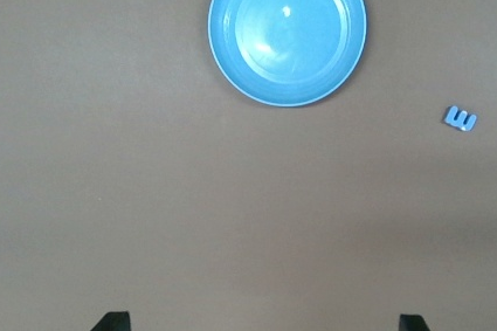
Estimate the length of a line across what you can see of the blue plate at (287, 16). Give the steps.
True size: about 19.7 cm
Edges: (209, 25), (365, 25)
Apparent size = 365 - 209 = 156 px
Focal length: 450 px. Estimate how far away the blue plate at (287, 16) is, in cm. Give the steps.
Distance from the camera = focal length * true size / apparent size = 450 * 19.7 / 156 = 56.8 cm
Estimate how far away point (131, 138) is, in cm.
62.0
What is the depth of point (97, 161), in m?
0.626
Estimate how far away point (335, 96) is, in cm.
60.3
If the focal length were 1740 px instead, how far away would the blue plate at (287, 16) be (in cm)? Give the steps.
Distance from the camera = focal length * true size / apparent size = 1740 * 19.7 / 156 = 219.7 cm
